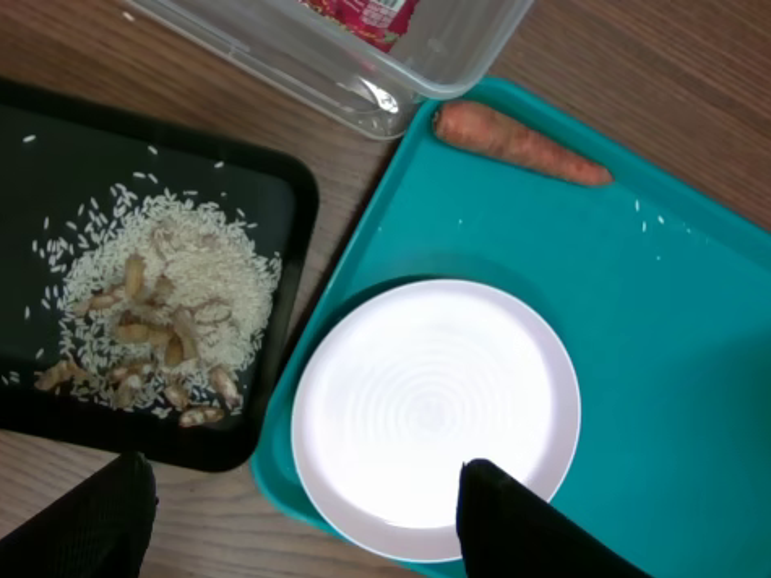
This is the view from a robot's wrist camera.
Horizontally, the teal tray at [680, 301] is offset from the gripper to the right.
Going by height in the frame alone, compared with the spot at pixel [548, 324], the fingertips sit lower.
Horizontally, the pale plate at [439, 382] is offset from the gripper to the right.
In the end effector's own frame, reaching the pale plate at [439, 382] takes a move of 85 mm right, 131 mm down and 213 mm forward.
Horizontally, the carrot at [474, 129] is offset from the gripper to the right.
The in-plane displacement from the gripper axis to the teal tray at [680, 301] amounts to 254 mm right and 89 mm down.
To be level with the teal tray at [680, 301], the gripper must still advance 248 mm.
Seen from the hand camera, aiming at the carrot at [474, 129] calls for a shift up.
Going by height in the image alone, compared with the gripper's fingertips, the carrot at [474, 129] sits higher.
